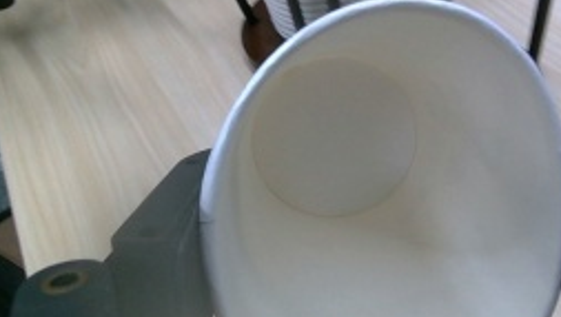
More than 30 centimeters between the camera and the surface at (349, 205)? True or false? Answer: false
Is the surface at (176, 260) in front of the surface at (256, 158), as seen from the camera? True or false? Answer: true
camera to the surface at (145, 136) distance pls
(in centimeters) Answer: approx. 30.5 centimeters
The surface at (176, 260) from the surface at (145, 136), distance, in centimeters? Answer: approx. 24.6 centimeters
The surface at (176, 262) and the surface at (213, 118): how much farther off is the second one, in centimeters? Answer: approx. 22.8 centimeters
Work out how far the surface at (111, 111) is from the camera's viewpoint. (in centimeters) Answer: approx. 32.8 centimeters
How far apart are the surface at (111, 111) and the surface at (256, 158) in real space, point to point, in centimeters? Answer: approx. 21.4 centimeters
